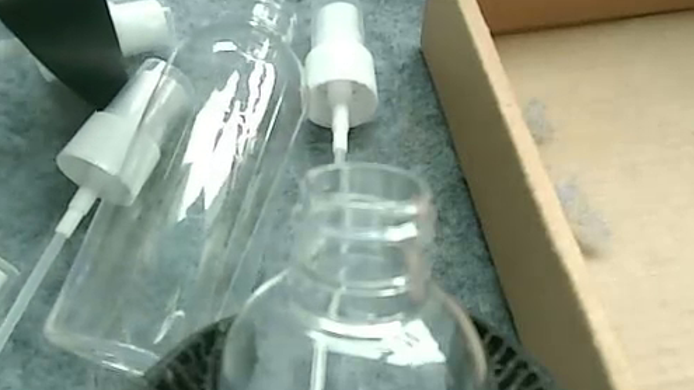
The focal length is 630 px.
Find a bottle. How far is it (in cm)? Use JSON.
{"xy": [160, 258], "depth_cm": 18.1}
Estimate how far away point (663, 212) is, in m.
0.192
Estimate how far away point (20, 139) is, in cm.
19.4
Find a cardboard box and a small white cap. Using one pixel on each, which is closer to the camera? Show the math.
Cardboard box: pixel (624, 25), depth ≈ 22.2 cm
Small white cap: pixel (341, 79), depth ≈ 18.3 cm
Compare the depths: 18.3 < 22.2
Answer: small white cap
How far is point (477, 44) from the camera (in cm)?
16.5
